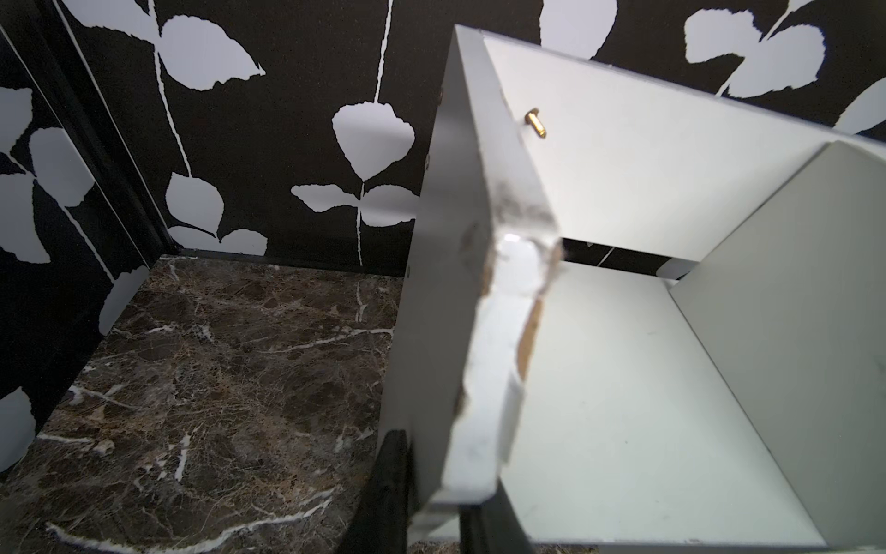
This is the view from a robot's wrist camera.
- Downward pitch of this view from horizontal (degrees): 46
